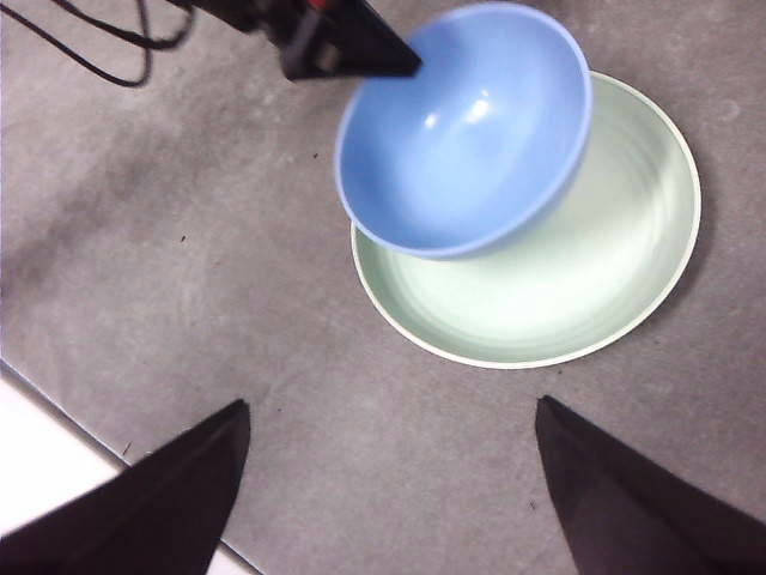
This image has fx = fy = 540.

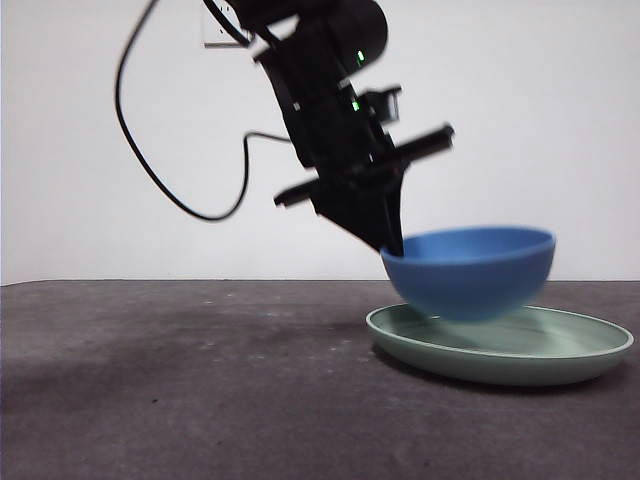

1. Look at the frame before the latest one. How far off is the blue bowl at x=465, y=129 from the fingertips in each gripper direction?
Right by 4.4 centimetres / up by 4.2 centimetres / forward by 23.6 centimetres
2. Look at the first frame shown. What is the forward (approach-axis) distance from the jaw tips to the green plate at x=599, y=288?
17.9 centimetres
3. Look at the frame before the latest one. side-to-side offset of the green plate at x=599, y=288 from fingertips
Right by 11.6 centimetres
